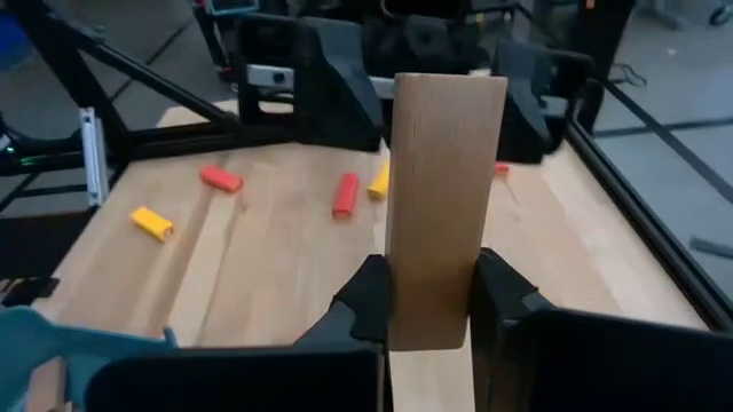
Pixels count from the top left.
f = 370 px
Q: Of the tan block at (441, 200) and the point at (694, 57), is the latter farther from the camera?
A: yes
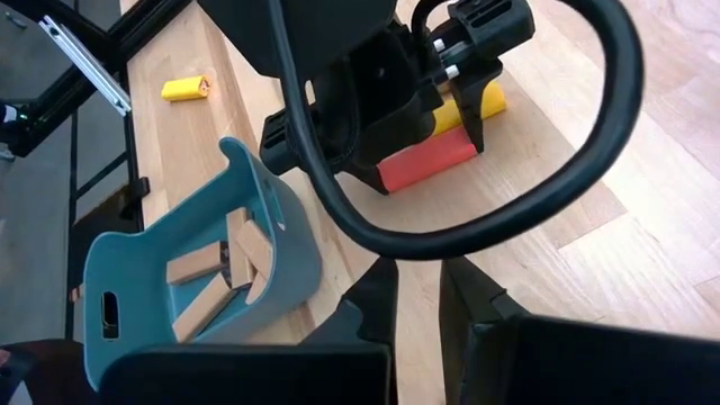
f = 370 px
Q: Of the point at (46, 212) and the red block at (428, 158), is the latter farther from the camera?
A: no
